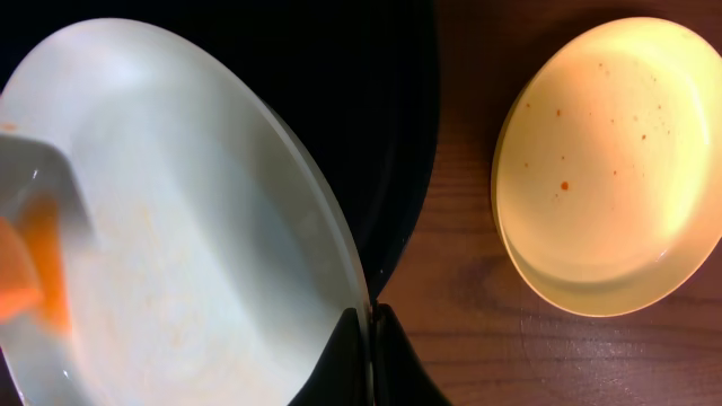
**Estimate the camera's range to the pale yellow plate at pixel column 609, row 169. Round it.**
Roughly 0.24 metres.

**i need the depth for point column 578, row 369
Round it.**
0.27 metres or so.

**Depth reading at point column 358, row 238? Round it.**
It's 0.21 metres away.

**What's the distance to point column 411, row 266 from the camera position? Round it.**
0.22 metres or so.

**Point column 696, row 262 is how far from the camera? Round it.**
It's about 0.25 metres away.

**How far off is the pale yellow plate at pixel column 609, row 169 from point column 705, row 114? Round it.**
I'd say 0.08 metres.

